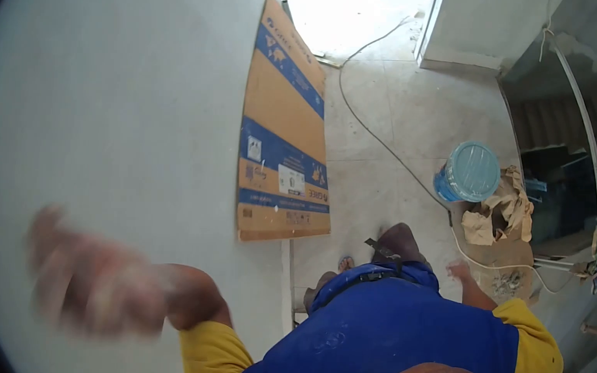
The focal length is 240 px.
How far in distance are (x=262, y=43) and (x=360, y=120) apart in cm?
83.7

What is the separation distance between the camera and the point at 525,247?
3.341 feet

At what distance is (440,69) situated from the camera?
4.521 ft

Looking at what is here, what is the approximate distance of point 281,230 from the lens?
0.928 meters

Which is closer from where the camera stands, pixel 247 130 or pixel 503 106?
pixel 247 130

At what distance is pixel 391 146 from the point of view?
1.422 meters

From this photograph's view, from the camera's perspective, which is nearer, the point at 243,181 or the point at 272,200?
the point at 243,181

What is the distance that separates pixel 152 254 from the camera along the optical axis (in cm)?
41.7

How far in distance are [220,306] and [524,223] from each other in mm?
1513

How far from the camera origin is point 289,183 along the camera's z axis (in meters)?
1.017

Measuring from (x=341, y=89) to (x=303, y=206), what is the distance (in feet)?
3.038

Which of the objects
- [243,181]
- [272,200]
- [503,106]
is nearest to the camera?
[243,181]

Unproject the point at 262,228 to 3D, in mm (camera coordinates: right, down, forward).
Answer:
(-126, 148, 818)

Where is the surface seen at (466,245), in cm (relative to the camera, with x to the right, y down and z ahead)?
(104.6, 39.0, 120.2)

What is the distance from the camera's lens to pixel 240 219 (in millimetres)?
714

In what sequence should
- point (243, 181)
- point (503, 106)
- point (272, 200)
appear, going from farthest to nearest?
point (503, 106) → point (272, 200) → point (243, 181)

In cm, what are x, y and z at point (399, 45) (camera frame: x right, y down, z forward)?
(77.6, -112.2, 152.0)

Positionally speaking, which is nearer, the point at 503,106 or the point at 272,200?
the point at 272,200

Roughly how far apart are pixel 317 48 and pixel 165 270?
6.147ft

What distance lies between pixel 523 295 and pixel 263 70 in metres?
2.097

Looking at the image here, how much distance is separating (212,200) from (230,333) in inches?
14.94

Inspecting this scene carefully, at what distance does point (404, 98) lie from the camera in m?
1.445

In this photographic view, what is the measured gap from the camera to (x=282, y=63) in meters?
1.023
